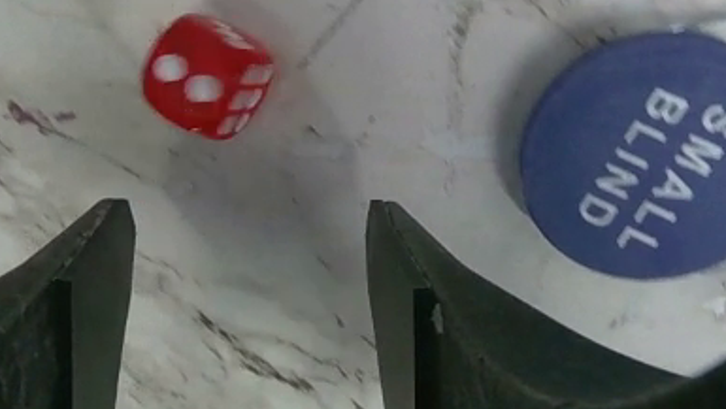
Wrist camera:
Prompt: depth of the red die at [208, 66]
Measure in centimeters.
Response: It's roughly 14.5 centimeters from the lens.

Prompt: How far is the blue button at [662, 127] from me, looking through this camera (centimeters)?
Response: It's about 14.2 centimeters away.

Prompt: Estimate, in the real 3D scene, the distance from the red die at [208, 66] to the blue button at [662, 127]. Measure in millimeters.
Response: It's about 80 millimeters.

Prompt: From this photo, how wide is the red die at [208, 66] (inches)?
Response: Just about 0.9 inches.

